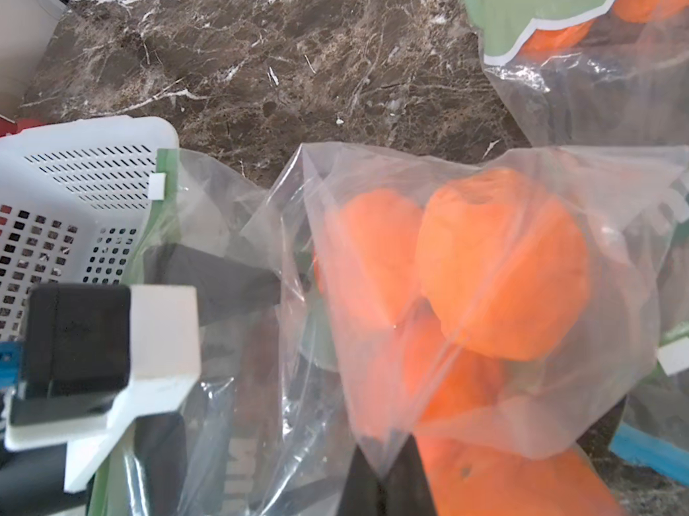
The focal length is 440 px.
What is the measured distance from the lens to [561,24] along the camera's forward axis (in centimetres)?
23.1

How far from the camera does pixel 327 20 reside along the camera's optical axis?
0.414 m

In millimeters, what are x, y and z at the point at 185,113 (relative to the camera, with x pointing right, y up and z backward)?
(-167, 146, -479)

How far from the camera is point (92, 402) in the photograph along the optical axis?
14.0cm

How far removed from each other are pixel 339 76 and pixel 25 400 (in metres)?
0.328

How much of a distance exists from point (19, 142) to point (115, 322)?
347 mm

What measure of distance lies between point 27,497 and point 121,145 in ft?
0.721

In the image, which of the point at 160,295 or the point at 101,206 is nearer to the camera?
the point at 160,295

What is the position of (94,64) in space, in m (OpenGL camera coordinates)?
(-0.333, 0.245, -0.605)

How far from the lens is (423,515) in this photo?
0.245 feet

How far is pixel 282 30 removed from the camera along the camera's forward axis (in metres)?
0.441

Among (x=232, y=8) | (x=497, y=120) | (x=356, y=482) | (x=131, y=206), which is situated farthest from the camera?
(x=232, y=8)

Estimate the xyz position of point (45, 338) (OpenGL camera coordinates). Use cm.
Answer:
(-8.1, -1.9, -13.3)

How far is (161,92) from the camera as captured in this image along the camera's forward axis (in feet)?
1.681

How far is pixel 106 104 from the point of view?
1.838ft

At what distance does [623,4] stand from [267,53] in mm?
335

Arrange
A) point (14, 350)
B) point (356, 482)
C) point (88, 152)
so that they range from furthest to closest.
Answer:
point (88, 152) → point (14, 350) → point (356, 482)

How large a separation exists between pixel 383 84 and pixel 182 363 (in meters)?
0.285

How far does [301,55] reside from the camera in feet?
1.372

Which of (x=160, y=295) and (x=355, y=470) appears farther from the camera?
(x=160, y=295)

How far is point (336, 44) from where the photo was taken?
1.312 feet

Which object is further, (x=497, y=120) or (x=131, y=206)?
(x=131, y=206)

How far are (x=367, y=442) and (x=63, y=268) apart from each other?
0.452 metres
